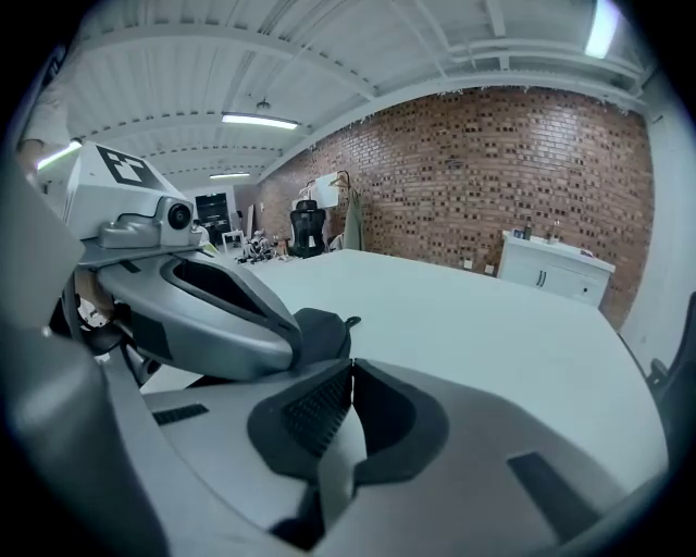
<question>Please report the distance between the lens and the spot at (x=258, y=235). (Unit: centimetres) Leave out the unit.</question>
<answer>558.4</answer>
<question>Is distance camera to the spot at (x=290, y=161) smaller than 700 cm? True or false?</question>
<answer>True.</answer>
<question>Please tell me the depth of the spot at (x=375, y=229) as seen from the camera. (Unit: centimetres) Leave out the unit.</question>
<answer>237.5</answer>
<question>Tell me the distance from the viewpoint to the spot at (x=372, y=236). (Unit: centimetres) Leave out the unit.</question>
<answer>245.8</answer>
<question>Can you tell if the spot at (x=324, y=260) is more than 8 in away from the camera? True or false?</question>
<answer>True.</answer>
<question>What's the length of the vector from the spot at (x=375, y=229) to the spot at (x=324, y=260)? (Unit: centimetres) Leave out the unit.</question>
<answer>202.1</answer>
